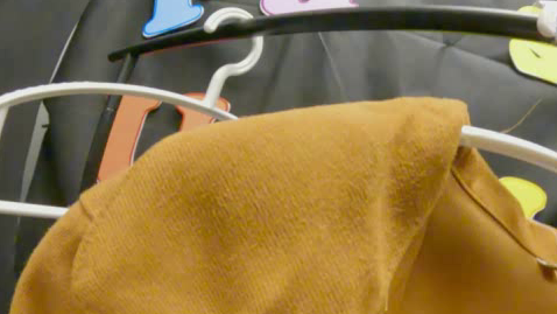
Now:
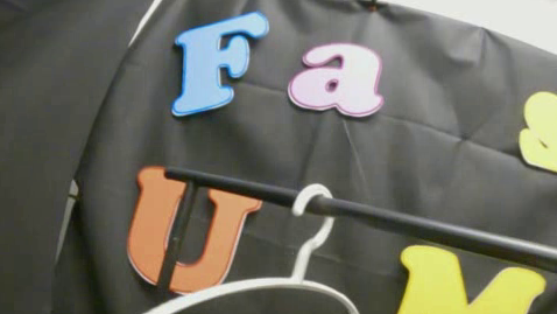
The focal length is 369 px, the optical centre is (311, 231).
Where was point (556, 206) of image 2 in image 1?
[554, 119]
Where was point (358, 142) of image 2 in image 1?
[333, 48]
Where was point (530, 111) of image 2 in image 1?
hidden
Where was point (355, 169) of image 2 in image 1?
[330, 72]
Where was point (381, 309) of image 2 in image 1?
hidden
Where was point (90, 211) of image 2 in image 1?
[60, 141]
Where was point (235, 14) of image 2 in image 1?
out of view
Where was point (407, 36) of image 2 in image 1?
out of view
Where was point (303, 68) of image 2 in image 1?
out of view
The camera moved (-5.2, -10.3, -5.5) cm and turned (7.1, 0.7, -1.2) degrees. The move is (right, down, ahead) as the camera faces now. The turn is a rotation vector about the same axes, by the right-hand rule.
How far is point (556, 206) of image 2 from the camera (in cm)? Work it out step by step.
In image 1: (554, 119)
Lens distortion: too large to triangulate
Depth by eye ≈ 66.3 cm
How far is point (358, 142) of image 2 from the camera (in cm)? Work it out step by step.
In image 1: (333, 48)
Lens distortion: too large to triangulate
Depth by eye ≈ 69.8 cm
